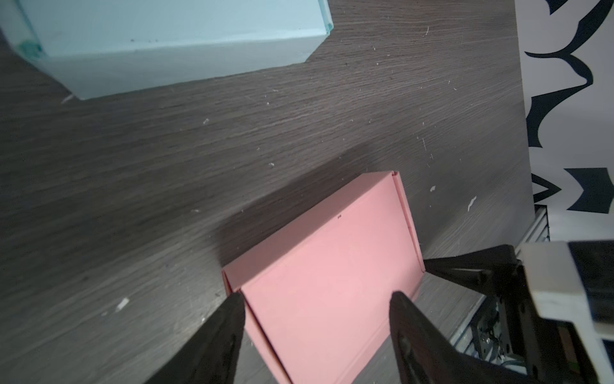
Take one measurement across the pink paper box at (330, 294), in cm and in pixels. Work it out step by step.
True size ≈ 15.5 cm
Edges: (255, 346), (416, 237)
Size in the image = √((416 − 255)² + (346 − 237)²) = 194 px
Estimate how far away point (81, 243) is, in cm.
11.6
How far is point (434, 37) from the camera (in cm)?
28.5
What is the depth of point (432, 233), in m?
0.29
